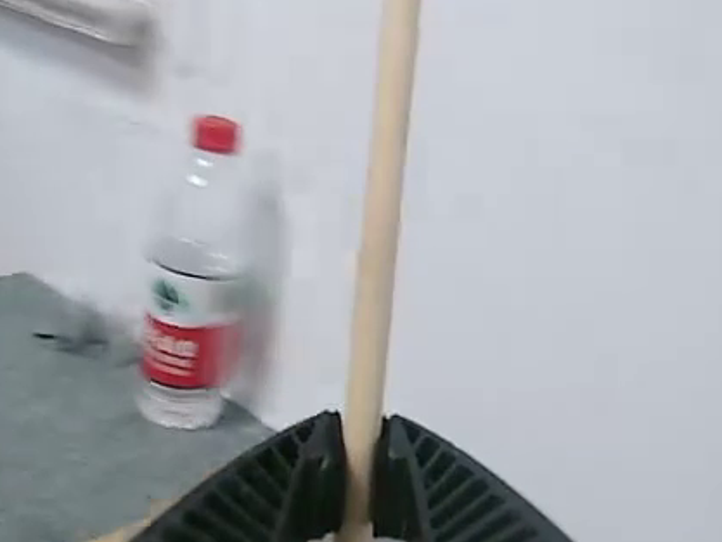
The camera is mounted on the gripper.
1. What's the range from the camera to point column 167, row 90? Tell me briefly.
Roughly 0.668 meters from the viewpoint.
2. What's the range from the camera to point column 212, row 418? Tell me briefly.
Roughly 0.621 meters from the viewpoint.
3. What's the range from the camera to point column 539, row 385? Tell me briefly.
Roughly 0.507 meters from the viewpoint.
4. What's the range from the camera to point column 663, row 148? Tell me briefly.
Roughly 0.439 meters from the viewpoint.
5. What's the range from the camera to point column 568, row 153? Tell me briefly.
Roughly 0.473 meters from the viewpoint.
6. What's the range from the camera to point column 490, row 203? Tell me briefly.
Roughly 0.510 meters from the viewpoint.
